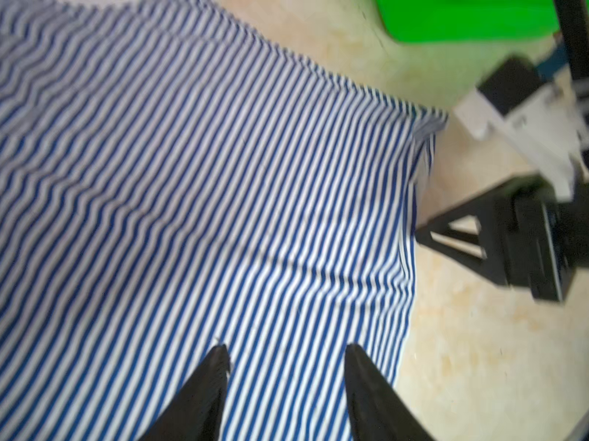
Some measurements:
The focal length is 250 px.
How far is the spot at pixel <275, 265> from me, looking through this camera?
22.6 centimeters

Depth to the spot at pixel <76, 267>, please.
18.3 centimeters

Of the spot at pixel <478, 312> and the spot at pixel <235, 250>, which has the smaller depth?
the spot at pixel <235, 250>

